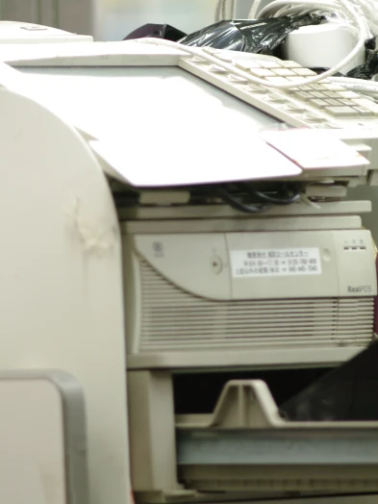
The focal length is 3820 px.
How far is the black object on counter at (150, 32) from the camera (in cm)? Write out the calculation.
Edge pixels: (129, 33), (186, 35)
Actual span ≈ 7.9 cm
Span in the image = √((186 − 129)² + (35 − 33)²) = 57 px
Distance from the camera = focal length × actual span / span in the image = 3820 × 7.9 / 57 = 529.4 cm
